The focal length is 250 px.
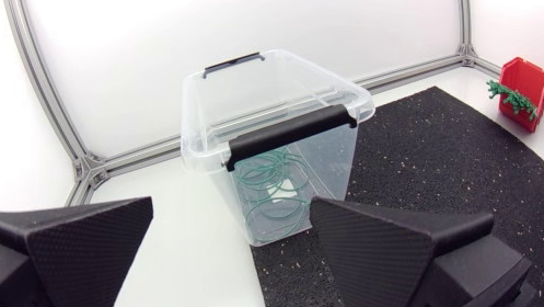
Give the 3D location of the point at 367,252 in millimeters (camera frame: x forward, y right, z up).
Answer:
(59, 26, -26)

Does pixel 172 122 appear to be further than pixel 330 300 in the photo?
Yes

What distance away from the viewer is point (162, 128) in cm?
55.9

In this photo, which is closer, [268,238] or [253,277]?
[253,277]

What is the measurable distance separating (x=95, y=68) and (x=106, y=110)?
107 millimetres

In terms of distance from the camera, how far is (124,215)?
6.4 cm

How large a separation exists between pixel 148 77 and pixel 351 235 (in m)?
0.548

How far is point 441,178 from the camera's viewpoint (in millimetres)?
339

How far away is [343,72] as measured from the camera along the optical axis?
2.051 feet

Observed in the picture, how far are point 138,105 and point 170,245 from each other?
1.120 ft

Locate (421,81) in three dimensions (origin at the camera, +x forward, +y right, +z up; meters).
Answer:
(0.650, 0.477, 0.208)

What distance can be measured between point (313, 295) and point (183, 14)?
544mm

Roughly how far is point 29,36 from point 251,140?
1.882 feet

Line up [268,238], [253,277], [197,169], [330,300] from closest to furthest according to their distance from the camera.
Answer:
[197,169] → [330,300] → [253,277] → [268,238]

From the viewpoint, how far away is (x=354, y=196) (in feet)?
1.172

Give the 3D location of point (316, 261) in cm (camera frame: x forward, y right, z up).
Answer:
(28.5, 5.9, -13.3)

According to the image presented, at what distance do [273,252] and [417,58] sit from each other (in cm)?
74.4

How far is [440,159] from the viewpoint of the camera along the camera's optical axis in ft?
1.220

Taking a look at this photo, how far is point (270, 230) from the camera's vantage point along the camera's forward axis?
0.982 ft

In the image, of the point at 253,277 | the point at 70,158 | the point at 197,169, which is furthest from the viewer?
the point at 70,158

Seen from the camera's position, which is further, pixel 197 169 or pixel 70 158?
pixel 70 158

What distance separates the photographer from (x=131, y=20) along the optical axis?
1.334 feet

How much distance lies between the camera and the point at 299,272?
0.906ft
